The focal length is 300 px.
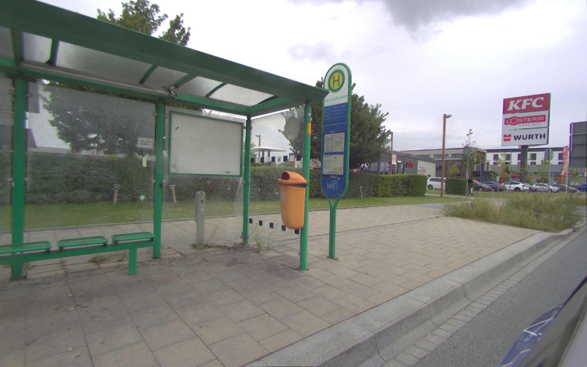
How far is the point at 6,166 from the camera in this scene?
25.9ft

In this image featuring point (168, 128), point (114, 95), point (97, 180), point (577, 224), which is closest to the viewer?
point (114, 95)

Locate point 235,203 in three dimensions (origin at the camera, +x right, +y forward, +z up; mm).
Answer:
(-1916, 10765, -806)

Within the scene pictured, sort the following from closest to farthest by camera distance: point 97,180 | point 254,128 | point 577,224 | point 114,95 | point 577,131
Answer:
point 114,95 → point 254,128 → point 97,180 → point 577,224 → point 577,131

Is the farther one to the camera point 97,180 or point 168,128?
point 97,180

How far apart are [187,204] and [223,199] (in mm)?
2097

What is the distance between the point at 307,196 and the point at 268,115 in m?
1.58

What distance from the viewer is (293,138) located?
4.43m

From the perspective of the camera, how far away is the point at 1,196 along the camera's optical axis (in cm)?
796

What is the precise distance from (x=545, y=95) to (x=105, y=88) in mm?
83638

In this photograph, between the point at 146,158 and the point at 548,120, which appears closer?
the point at 146,158

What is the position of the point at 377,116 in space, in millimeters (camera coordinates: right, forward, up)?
(4648, 15992, 3242)

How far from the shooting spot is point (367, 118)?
48.3ft

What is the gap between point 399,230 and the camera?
23.8 ft

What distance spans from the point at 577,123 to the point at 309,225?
94.1ft

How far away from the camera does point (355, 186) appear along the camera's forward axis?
55.0 feet

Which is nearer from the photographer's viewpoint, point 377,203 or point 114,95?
point 114,95

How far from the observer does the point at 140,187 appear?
396 inches

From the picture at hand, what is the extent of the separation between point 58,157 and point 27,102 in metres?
6.38

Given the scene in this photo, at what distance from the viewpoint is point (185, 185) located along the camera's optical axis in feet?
36.0

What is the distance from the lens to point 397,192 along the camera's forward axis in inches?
796

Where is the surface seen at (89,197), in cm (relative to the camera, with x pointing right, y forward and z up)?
(-644, 978, -54)

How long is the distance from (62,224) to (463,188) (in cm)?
2851
